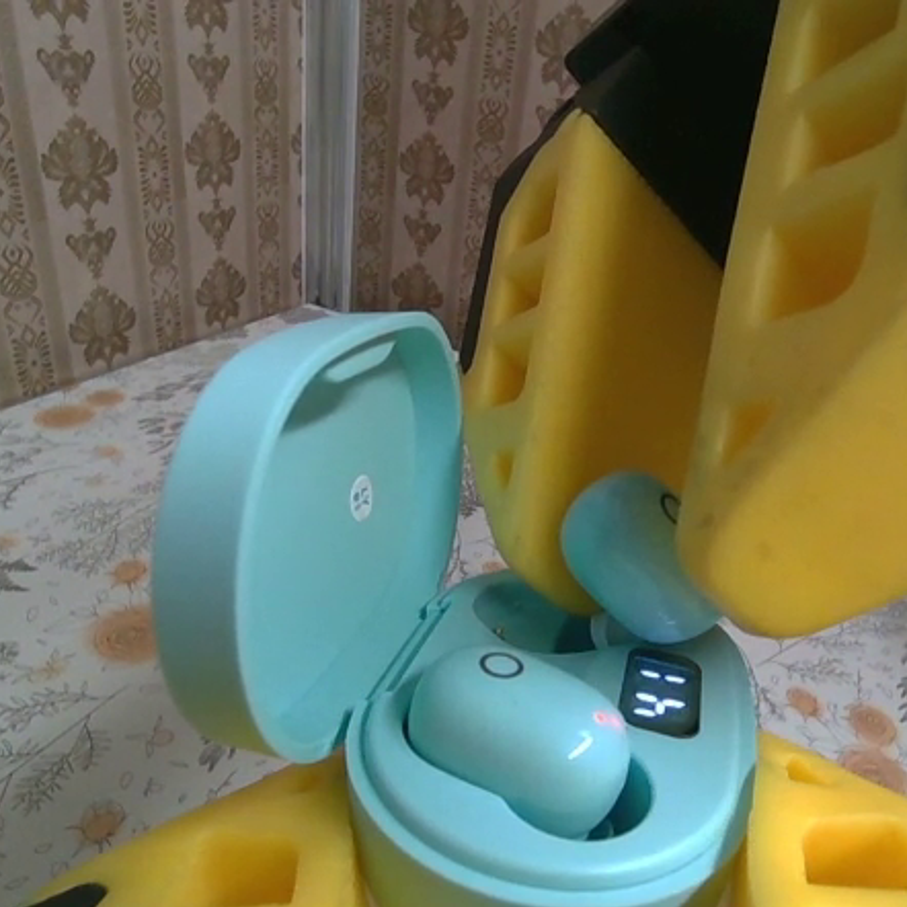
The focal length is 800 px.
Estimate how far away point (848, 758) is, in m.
0.43
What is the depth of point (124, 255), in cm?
70.2
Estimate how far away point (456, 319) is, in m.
0.90
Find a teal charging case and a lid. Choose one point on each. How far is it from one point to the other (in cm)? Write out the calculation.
Teal charging case: pixel (546, 873), depth ≈ 6.1 cm
Lid: pixel (302, 557), depth ≈ 7.7 cm
Difference in the image plane ≈ 3.3 cm
Depth difference = 7.7 - 6.1 = 1.6 cm
Total distance = √(difference in the image plane² + depth difference²) = √(3.3² + 1.6²) = 3.7 cm
